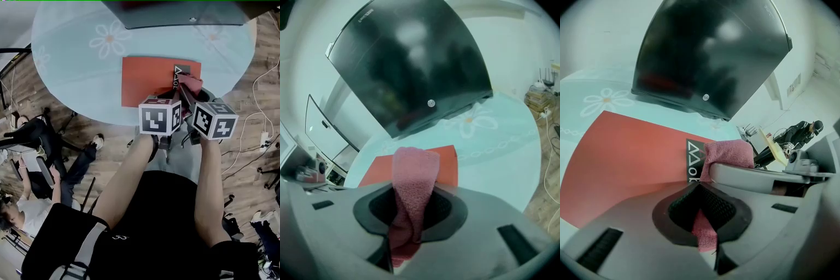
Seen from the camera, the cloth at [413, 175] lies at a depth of 70 millimetres.
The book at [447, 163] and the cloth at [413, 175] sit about 67 millimetres from each other.
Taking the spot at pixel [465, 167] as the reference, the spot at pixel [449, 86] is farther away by 63 millimetres.
